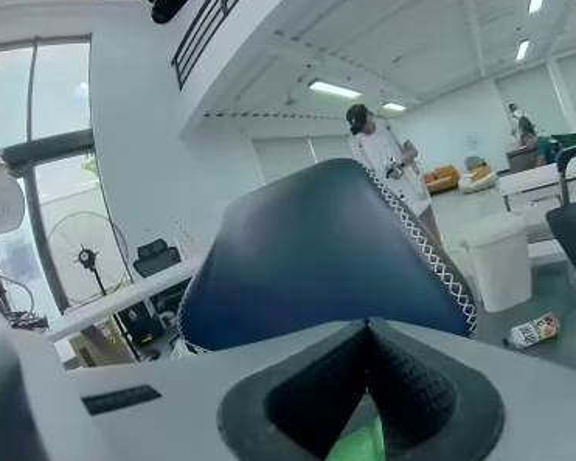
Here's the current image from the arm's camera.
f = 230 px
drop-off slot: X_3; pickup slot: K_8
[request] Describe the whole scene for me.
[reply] This is a bright indoor room with white walls, tall windows on the left and strip lights on the ceiling. A large dark blue object with white zigzag stitching fills the middle, just beyond the dark gripper jaws. Behind it a person in a cap and a light top is standing, with chairs and orange seating further back.
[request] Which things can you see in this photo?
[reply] I can see a large dark blue object with white stitching, a white bin, a bottle on the floor, chairs, tall windows, ceiling lights and a person in a cap.
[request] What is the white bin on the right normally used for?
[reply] It is normally used for holding rubbish.
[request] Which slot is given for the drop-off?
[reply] The drop-off slot is X_3.
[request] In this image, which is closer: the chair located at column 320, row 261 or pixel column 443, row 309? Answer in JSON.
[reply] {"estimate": "pixel column 443, row 309"}
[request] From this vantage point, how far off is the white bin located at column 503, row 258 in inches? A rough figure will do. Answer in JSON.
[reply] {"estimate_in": 28}
